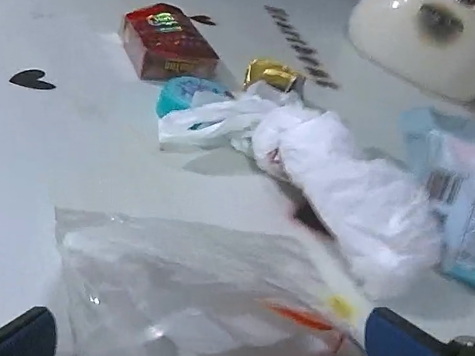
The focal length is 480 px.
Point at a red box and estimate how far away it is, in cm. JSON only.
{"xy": [166, 42], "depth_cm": 32.7}
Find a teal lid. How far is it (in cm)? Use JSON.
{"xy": [186, 92], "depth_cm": 28.6}
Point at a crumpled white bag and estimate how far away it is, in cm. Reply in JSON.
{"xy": [335, 173], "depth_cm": 21.4}
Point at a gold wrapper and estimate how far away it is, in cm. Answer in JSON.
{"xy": [270, 73], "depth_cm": 32.4}
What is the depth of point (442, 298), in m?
0.23
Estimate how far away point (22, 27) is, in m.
0.35
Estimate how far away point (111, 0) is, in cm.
44.1
